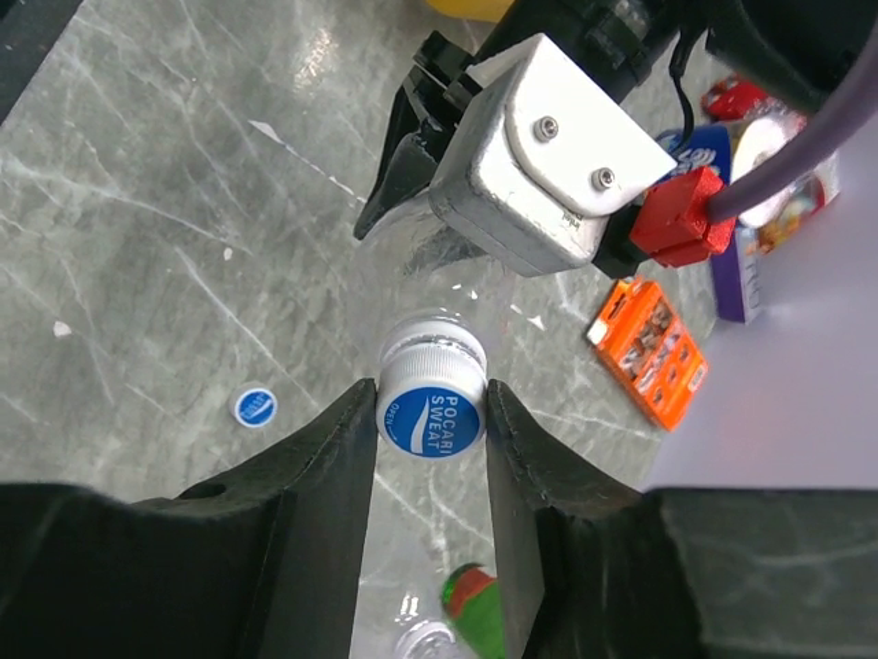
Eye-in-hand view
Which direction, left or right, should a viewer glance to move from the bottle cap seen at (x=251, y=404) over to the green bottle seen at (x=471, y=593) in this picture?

right

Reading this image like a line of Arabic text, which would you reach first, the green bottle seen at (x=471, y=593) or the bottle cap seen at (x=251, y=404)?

the green bottle

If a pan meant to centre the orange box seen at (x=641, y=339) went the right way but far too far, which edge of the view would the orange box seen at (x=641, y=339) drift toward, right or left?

left

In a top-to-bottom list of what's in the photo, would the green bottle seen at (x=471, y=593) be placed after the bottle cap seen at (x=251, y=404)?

yes

